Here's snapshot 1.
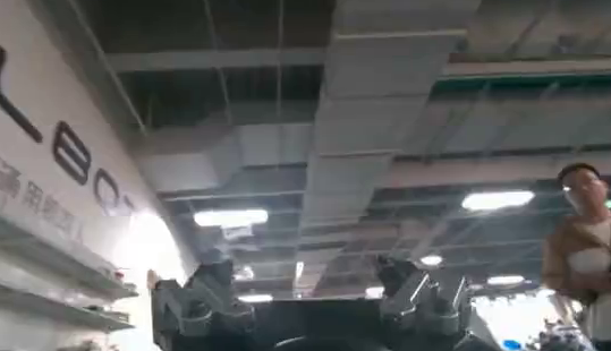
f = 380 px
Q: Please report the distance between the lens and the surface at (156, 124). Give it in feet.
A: About 17.6 feet from the camera.
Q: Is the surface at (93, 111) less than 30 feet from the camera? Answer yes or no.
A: yes
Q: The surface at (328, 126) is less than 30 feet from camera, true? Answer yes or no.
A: yes
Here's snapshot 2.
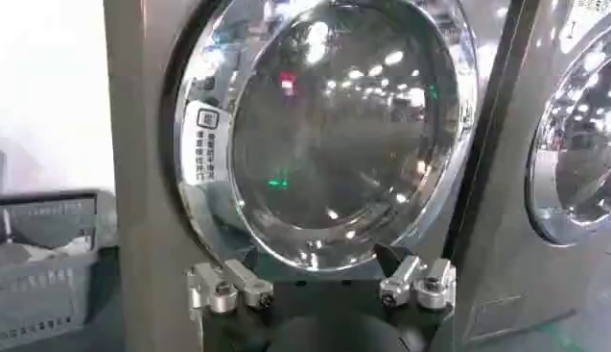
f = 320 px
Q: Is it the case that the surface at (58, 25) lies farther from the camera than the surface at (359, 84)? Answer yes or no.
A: yes
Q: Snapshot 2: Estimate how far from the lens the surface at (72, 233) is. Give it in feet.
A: The depth is 3.3 feet.
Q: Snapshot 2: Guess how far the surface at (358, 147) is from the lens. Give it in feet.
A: It's 2.0 feet away.
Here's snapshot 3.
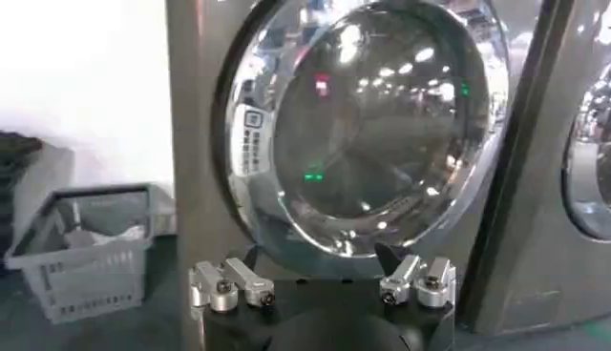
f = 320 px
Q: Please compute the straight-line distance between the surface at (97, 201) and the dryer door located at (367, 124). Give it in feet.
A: Roughly 3.2 feet in a straight line.
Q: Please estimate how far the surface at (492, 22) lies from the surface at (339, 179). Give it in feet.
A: Around 1.3 feet.
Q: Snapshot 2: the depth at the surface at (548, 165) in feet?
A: Roughly 2.5 feet.
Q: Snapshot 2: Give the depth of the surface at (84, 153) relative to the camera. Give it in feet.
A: Close to 3.3 feet.
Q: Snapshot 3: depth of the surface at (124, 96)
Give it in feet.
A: It's about 3.5 feet away.
